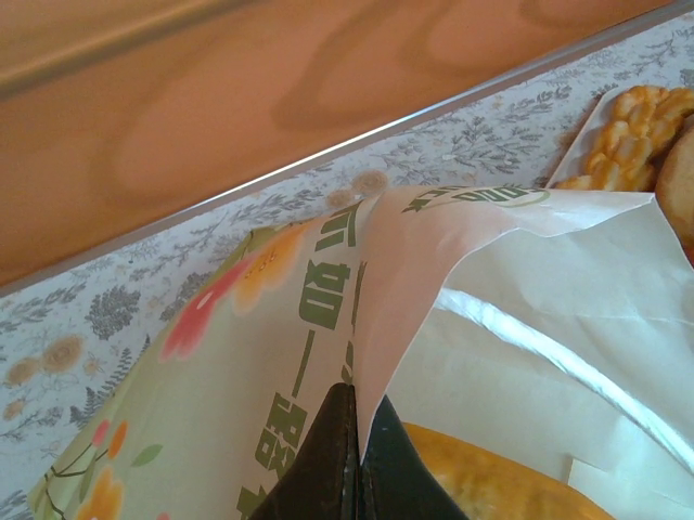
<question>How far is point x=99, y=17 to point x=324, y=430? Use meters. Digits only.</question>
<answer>0.431</answer>
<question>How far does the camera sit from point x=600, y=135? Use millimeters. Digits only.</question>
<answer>425</answer>
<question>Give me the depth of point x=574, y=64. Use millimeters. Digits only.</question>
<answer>536</answer>
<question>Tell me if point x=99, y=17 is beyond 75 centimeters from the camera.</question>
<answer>no</answer>
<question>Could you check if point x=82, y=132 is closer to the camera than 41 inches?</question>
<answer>yes</answer>
